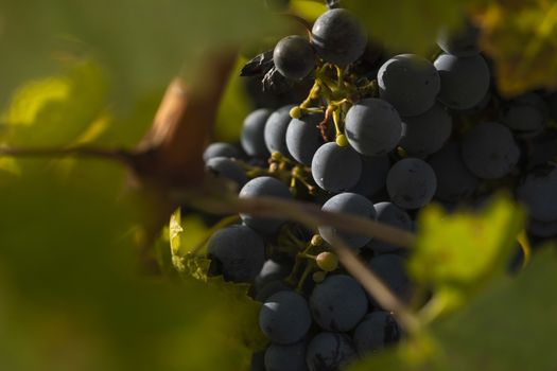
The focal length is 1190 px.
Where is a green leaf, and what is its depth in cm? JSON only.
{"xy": [465, 244], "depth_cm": 19.4}
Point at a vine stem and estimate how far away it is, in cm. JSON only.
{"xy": [337, 244], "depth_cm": 21.8}
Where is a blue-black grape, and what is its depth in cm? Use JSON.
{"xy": [408, 84], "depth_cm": 29.7}
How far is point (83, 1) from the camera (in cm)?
19.9
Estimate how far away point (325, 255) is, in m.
0.304
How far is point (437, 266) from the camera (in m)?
0.193
